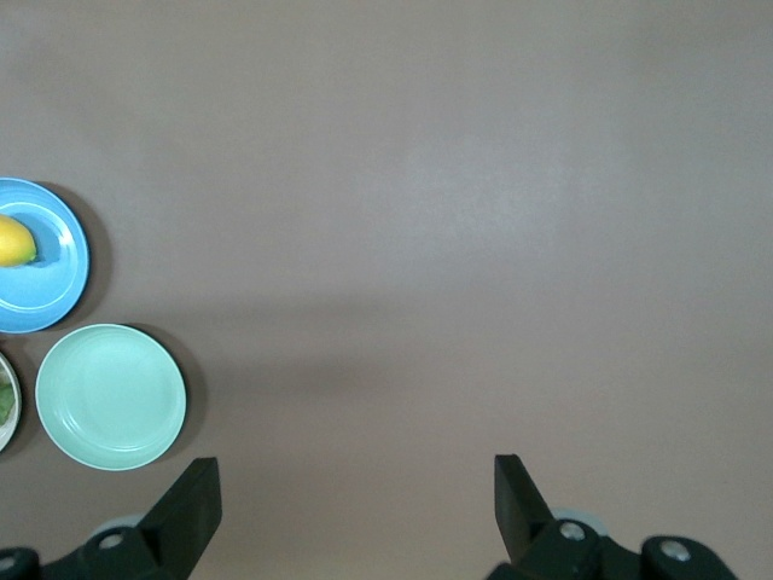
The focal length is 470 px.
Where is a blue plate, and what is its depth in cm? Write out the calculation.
Pixel: (41, 290)
Opposite edges: (44, 189), (44, 328)
Apparent span = 328 - 189 = 139 px
Real span ≈ 17.7 cm
Distance = focal length * real span / apparent span = 470 * 17.7 / 139 = 59.8 cm
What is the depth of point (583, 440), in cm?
62.8
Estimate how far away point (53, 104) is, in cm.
59.3
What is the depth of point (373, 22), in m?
0.575
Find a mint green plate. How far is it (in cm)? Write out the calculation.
Pixel: (111, 387)
Opposite edges: (36, 396), (185, 396)
Apparent span = 185 - 36 = 149 px
Real span ≈ 19.6 cm
Distance = focal length * real span / apparent span = 470 * 19.6 / 149 = 61.8 cm
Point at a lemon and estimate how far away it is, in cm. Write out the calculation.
Pixel: (17, 244)
Opposite edges: (18, 222), (18, 265)
Apparent span = 265 - 222 = 43 px
Real span ≈ 5.2 cm
Distance = focal length * real span / apparent span = 470 * 5.2 / 43 = 56.8 cm
